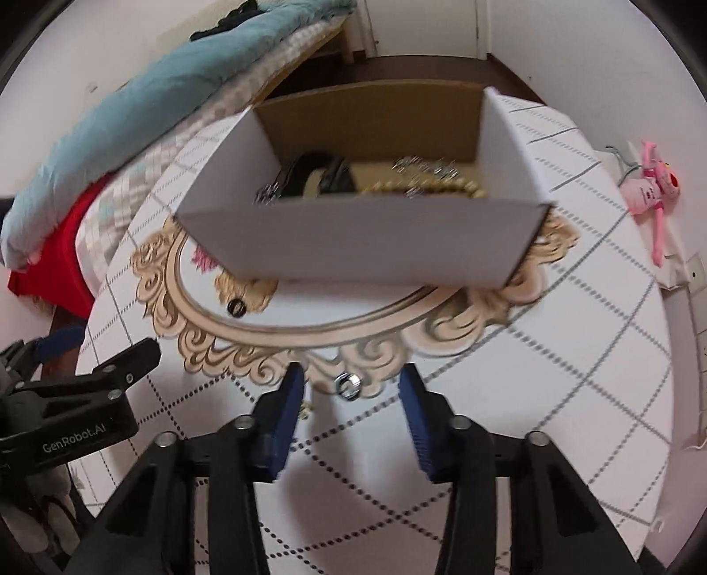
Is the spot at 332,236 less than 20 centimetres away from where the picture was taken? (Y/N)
Y
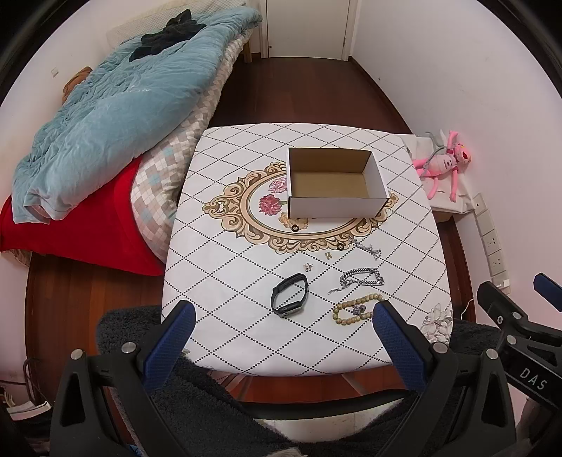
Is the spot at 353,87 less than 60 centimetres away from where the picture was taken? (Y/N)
N
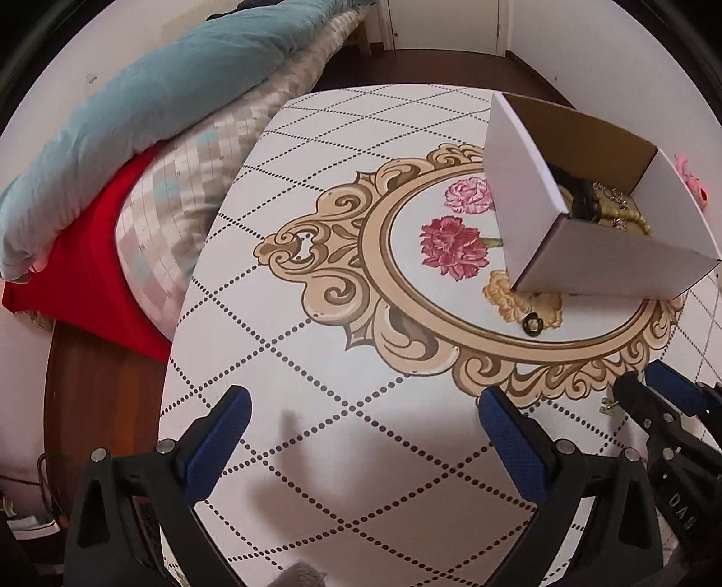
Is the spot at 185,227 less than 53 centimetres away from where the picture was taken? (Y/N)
Y
